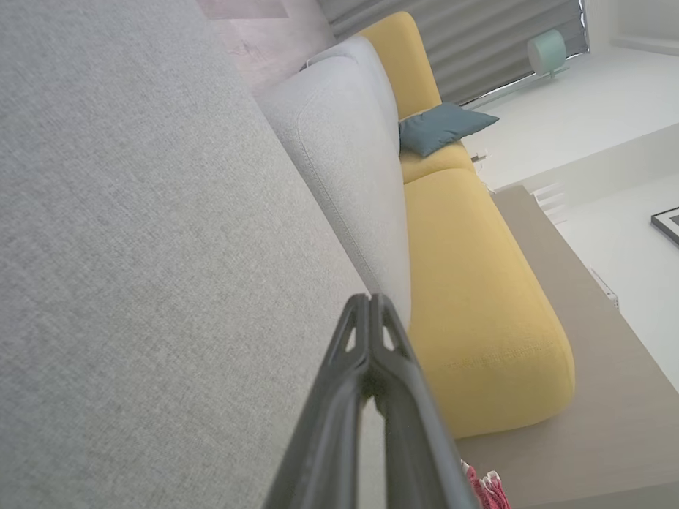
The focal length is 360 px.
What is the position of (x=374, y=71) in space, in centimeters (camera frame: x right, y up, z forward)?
(17.8, 92.6, 184.0)

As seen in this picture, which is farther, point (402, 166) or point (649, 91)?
point (649, 91)

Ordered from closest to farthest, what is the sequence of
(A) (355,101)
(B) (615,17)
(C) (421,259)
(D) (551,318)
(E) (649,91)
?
(D) (551,318) → (A) (355,101) → (C) (421,259) → (E) (649,91) → (B) (615,17)

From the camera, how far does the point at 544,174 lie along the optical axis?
1847 millimetres

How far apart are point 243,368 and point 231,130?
203mm

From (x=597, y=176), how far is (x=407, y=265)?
1507 millimetres

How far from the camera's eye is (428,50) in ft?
10.894

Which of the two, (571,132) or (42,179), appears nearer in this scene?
(42,179)

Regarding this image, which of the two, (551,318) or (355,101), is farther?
(355,101)

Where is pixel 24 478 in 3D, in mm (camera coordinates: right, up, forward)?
(-108, -77, 120)

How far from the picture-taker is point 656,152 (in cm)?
171.2

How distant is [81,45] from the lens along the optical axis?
0.204 metres

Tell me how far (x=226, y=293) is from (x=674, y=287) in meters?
1.723

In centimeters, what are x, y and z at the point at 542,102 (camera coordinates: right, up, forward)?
(154.4, 116.1, 264.4)

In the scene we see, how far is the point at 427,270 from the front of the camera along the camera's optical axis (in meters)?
1.072

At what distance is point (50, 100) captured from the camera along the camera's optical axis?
0.573 feet

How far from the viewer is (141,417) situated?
16.0 cm

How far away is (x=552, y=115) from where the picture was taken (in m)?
2.390

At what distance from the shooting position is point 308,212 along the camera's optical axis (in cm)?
41.1

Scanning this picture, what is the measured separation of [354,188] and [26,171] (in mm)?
575

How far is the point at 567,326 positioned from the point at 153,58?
1.216 metres

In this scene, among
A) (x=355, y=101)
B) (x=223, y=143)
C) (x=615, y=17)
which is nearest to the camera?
(x=223, y=143)

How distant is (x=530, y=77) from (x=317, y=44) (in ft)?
6.792
